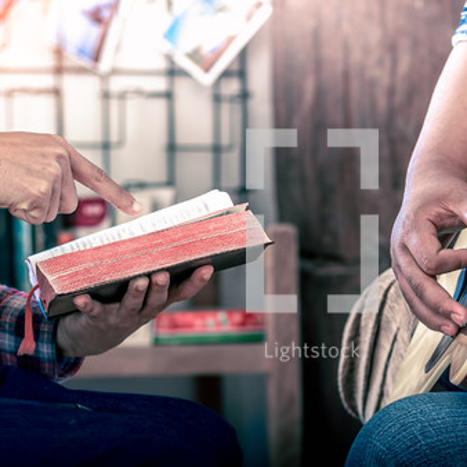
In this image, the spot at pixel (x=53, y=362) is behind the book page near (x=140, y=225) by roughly 19.6 centimeters.
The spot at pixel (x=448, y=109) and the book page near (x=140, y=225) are 46.8 centimeters apart.
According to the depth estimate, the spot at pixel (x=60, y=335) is 118.2 centimeters from the camera.
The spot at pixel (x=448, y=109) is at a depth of 127.6 centimeters.
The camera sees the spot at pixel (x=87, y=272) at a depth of 95.2 centimeters.
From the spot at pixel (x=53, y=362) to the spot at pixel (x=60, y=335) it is 3.5 centimeters.
